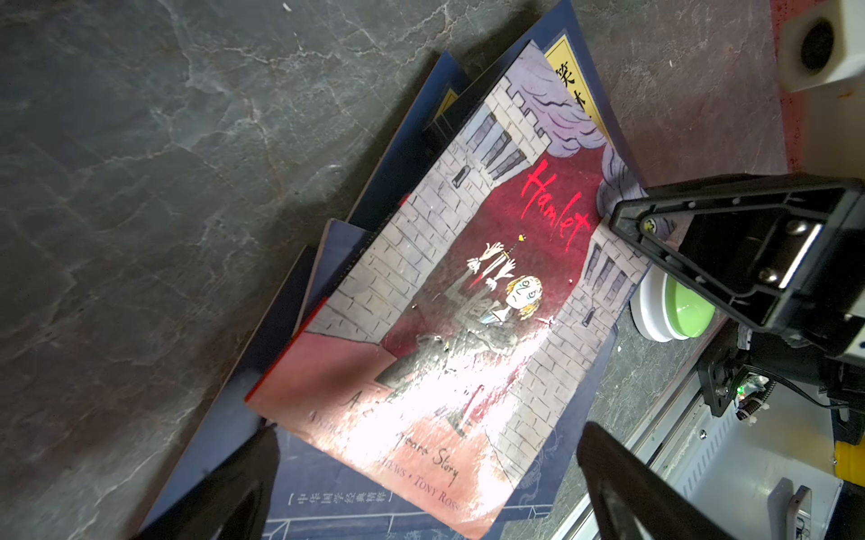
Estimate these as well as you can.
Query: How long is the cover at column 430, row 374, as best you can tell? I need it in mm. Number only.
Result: 201
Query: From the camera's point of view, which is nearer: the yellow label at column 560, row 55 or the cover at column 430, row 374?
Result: cover
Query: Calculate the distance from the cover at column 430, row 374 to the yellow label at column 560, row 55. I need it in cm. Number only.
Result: 19.7
